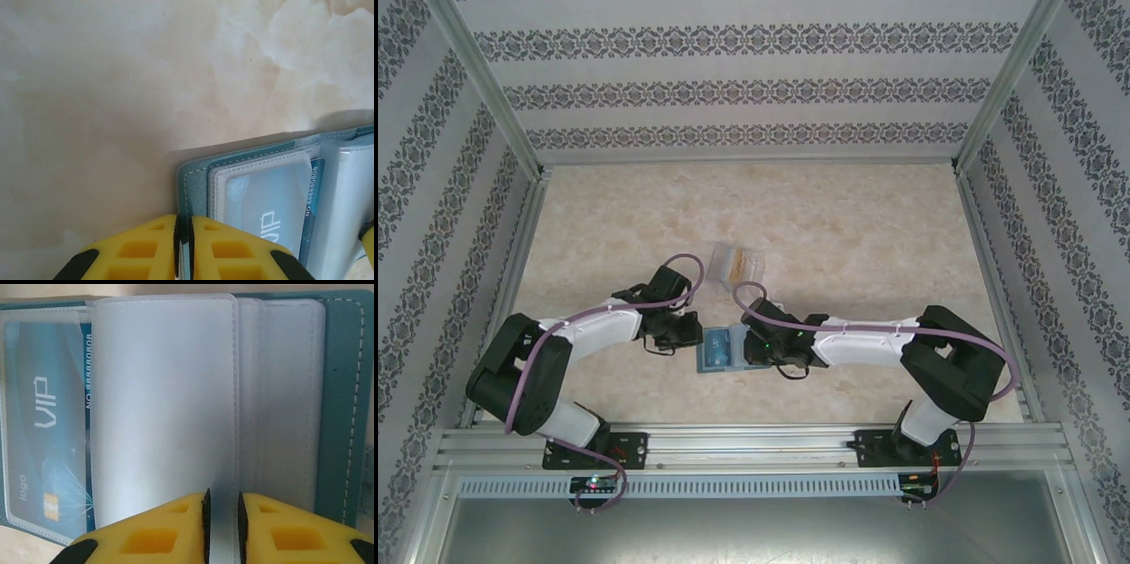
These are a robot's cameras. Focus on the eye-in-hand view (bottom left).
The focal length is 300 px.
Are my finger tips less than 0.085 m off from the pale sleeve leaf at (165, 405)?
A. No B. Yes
B
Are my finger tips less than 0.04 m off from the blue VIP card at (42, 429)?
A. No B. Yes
A
